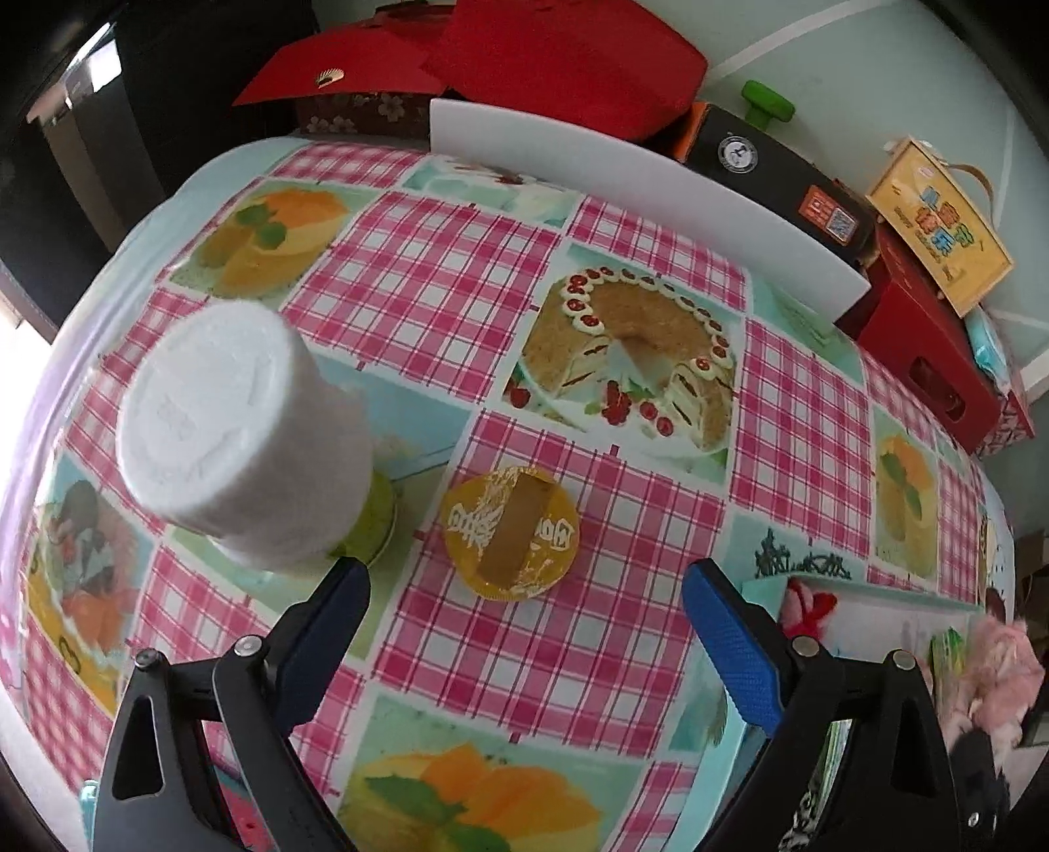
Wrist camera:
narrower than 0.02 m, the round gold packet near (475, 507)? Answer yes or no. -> no
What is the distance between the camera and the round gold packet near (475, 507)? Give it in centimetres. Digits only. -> 14.3
